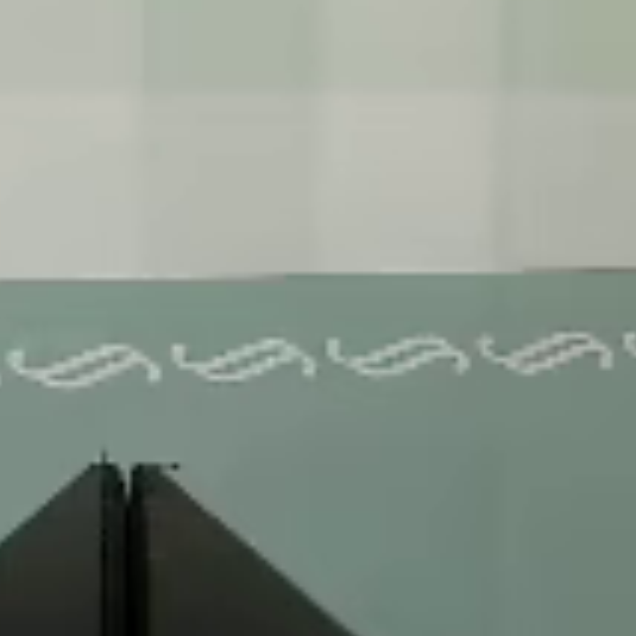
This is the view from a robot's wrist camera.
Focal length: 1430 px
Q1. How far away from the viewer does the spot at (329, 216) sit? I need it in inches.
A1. Roughly 12.4 inches from the viewpoint.

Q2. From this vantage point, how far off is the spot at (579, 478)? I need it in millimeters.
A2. About 343 millimeters from the camera.

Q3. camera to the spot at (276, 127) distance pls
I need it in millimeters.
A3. 308 millimeters or so.

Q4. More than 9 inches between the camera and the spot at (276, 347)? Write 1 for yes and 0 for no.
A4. 1

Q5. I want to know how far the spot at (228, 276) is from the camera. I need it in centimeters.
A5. Approximately 31.0 centimeters.

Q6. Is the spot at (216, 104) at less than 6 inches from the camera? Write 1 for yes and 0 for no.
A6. 0

